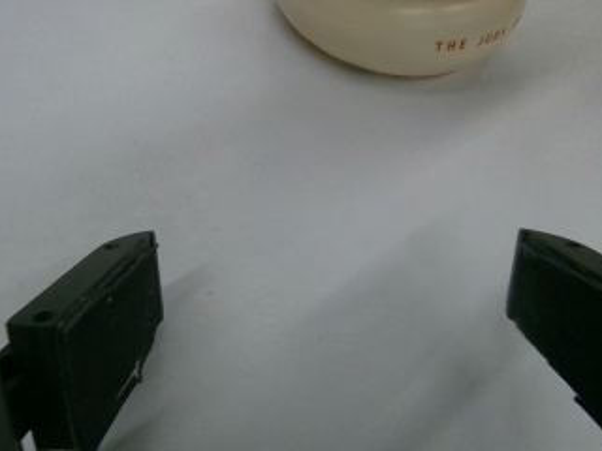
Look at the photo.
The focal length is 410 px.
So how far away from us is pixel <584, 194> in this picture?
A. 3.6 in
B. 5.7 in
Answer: B
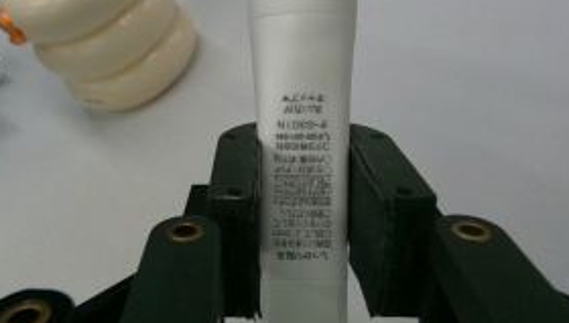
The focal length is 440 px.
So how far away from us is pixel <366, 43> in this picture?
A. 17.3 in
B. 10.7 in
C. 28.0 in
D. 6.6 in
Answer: B
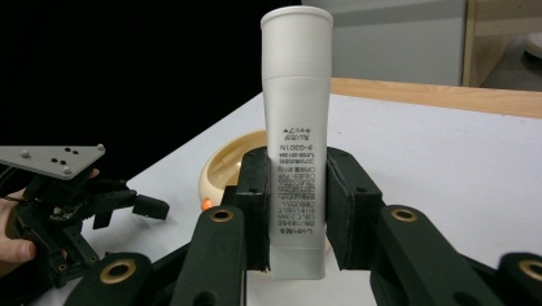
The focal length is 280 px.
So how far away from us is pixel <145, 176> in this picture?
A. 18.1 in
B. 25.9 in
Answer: A
